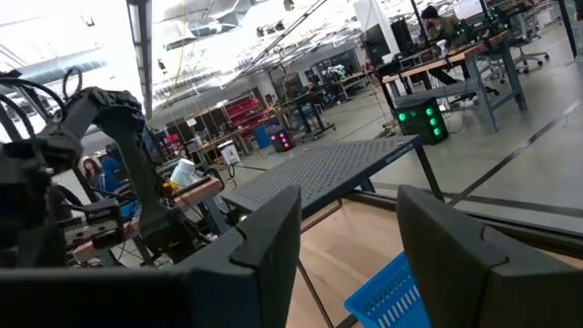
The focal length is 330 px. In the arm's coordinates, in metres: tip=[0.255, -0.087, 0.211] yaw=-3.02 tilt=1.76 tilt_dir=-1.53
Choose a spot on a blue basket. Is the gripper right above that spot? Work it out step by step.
Blue basket: at (386, 304)
Going straight down, the gripper lands: below the picture
Error right in the picture ≈ -0.025 m
Error up in the picture ≈ 0.216 m
Picture right, in the arm's axes = (cos(yaw), sin(yaw)) = (cos(-3.02), sin(-3.02)) = (-0.993, -0.121)
Picture up, in the arm's axes = (-sin(yaw), cos(yaw)) = (0.121, -0.993)
Move = error right × picture right + error up × picture up = -0.025 × (-0.993, -0.121) + 0.216 × (0.121, -0.993) = (0.051, -0.211) m
Target = tip + move = (0.255, -0.087) + (0.051, -0.211) = (0.306, -0.298) m
Distance to move = √(0.051² + (-0.211)²) = 0.217 m
Lined up (within 0.02 m)? 0.217 ≥ 0.02, so no
